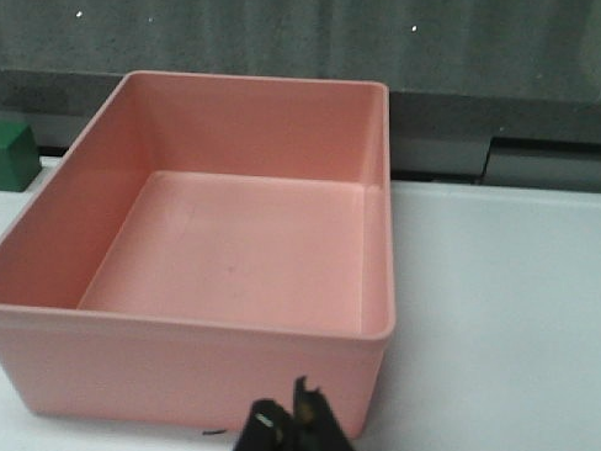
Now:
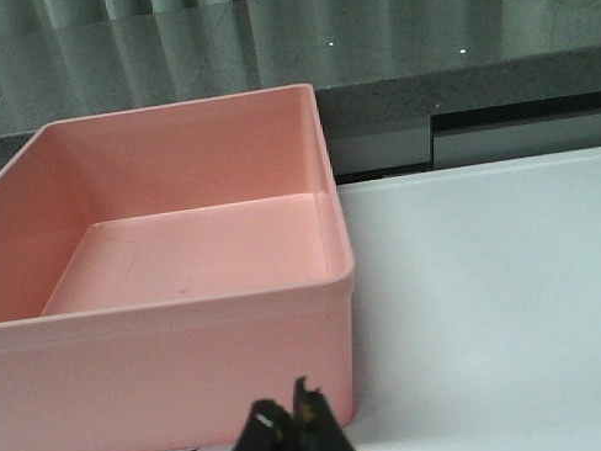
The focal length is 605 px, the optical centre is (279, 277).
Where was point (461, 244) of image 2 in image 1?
[491, 276]
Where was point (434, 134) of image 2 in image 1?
[491, 151]
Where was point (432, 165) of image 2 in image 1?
[482, 179]
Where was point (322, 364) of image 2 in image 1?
[345, 395]
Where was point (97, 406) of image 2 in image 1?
[152, 386]
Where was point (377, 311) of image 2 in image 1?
[401, 329]
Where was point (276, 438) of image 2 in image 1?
on the gripper
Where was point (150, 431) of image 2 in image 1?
[190, 412]
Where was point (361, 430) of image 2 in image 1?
[367, 445]
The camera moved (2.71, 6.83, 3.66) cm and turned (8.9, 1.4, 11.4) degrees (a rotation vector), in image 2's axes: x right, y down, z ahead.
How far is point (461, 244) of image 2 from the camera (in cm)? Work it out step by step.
Same point in image 1: (491, 276)
Lens distortion: small
Without the rotation = (491, 276) rotated by (-8.9, -1.4, -11.4) degrees = (481, 329)
Parallax in y = 329 - 244 = 85 px
Pixels from centre = 329 - 277 = 52 px
Depth = (focal length * move down - pixels from centre * move ahead) / parallax = (605 * 6.83 - 52 * 3.66) / 85 = (4132.15 - 190.32) / 85 = 3941.83 / 85 = 46.4 cm
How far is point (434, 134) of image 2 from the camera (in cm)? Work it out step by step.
Same point in image 1: (491, 151)
Lens distortion: small
Without the rotation = (491, 151) rotated by (-8.9, -1.4, -11.4) degrees = (451, 210)
Parallax in y = 210 - 134 = 76 px
Pixels from centre = 210 - 277 = -67 px
Depth = (focal length * move down - pixels from centre * move ahead) / parallax = (605 * 6.83 - (-67) * 3.66) / 76 = (4132.15 - (-245.22)) / 76 = 4377.37 / 76 = 57.6 cm
